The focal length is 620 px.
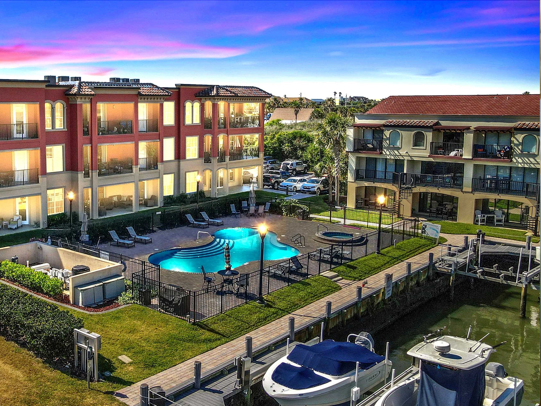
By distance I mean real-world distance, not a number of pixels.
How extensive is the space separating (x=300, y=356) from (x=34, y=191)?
2370 centimetres

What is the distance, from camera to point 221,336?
72.9 feet

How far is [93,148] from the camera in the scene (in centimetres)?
3956

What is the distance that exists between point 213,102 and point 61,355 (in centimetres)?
3176

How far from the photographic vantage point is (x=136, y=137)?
42.6 meters

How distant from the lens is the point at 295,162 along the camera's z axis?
215ft

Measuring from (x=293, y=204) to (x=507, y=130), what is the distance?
1501 centimetres

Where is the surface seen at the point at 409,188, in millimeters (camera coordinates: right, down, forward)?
(9858, -1053, 44312)

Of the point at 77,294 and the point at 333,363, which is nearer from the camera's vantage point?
the point at 333,363

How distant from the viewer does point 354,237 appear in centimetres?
3722

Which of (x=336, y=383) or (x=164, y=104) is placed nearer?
(x=336, y=383)

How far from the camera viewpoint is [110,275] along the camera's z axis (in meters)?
26.0

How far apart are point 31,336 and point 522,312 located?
72.8 feet

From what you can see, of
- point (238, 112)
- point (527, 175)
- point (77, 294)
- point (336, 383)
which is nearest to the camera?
point (336, 383)

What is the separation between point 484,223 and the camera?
4244 cm

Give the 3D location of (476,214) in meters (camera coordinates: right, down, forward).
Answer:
(13.98, 0.77, 42.44)

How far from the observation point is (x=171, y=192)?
153 ft

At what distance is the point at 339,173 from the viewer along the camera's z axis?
47781mm

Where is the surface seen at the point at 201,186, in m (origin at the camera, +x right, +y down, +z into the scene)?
(-5.38, -1.29, 48.75)

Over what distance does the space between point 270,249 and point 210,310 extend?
40.6 ft

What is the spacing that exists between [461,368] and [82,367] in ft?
35.9

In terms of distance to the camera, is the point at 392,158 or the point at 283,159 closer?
the point at 392,158

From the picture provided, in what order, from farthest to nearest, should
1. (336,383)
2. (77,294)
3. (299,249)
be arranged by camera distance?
(299,249)
(77,294)
(336,383)
